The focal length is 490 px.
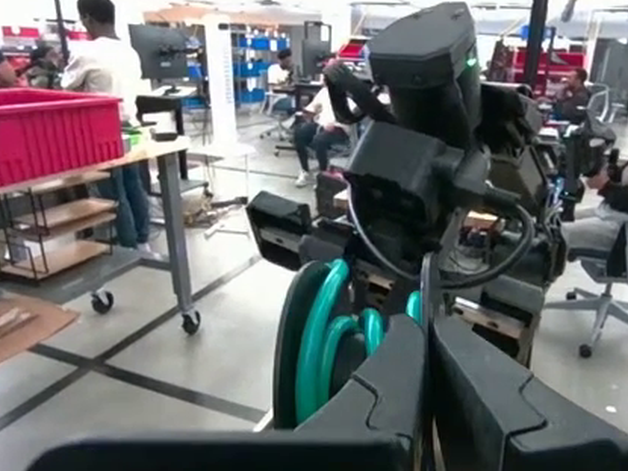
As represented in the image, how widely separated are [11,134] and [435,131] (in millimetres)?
1470

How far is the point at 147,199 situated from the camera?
2907mm

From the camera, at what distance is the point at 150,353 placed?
8.196 ft

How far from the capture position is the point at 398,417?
0.06 meters

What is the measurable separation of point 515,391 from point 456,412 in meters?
0.02

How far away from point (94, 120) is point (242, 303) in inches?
61.35

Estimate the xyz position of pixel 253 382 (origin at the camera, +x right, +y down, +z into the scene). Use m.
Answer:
(-0.266, 0.666, 2.251)

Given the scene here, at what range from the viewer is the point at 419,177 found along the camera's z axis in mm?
247

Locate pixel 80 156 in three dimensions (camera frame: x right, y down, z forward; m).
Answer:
(-0.724, -0.246, 1.657)

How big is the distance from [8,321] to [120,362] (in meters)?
0.65

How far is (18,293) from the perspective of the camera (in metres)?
2.13

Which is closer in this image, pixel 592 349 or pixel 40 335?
pixel 40 335

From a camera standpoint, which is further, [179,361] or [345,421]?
[179,361]

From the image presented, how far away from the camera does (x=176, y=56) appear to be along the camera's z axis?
4.29 m

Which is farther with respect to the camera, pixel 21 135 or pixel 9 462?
pixel 9 462

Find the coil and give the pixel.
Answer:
(380, 336)

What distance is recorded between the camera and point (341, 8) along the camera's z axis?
215.67 inches

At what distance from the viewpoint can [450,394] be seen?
0.266ft
